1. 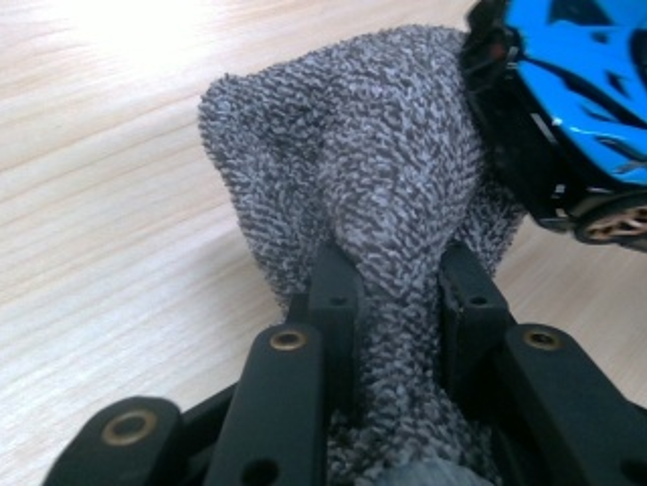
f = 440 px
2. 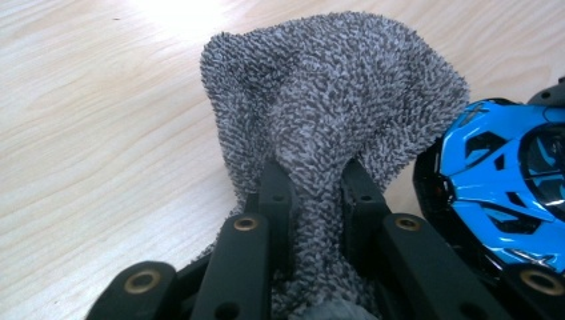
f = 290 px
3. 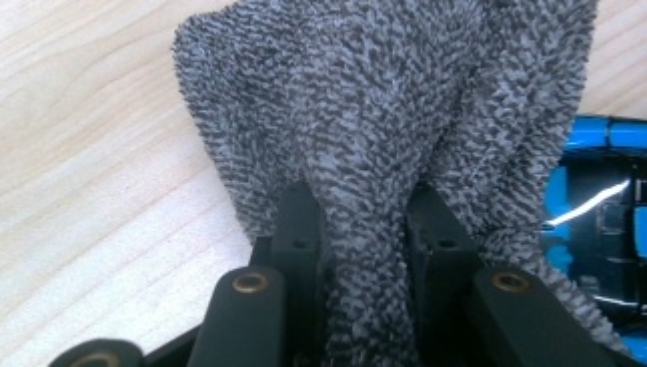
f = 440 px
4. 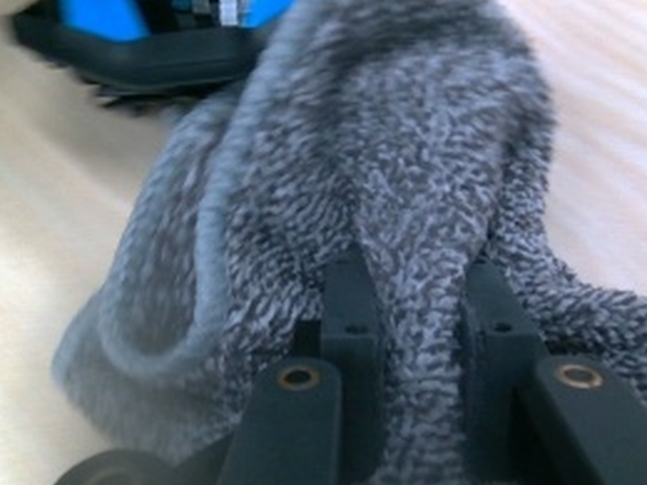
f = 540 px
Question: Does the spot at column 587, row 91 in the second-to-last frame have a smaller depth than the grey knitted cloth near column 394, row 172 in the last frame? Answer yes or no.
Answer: no

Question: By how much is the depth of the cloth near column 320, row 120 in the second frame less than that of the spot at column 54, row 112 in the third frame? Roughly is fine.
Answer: 2 inches

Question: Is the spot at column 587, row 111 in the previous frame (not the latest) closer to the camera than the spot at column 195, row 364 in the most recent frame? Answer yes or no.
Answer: no

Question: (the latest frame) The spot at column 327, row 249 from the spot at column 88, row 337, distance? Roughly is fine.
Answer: approximately 2 inches

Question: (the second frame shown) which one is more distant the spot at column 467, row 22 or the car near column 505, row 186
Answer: the spot at column 467, row 22

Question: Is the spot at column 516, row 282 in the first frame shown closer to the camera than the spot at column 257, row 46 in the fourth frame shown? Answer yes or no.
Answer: no

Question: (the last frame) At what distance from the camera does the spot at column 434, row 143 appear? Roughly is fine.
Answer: approximately 4 inches

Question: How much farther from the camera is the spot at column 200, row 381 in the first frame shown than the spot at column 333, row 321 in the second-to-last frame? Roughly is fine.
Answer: 3 inches

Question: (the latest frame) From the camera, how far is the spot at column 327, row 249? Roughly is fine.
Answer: approximately 4 inches

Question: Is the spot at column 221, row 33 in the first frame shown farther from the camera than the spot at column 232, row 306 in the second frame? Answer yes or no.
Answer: yes

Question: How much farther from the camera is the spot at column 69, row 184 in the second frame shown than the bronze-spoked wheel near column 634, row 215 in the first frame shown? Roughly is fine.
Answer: 3 inches

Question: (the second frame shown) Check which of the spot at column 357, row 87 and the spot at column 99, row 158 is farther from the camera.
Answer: the spot at column 99, row 158

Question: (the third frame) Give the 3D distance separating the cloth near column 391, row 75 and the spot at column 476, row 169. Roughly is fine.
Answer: approximately 1 inch

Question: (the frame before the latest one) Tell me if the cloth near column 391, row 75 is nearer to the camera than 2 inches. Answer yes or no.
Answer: no

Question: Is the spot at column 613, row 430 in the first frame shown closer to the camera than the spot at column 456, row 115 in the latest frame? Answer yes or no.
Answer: yes

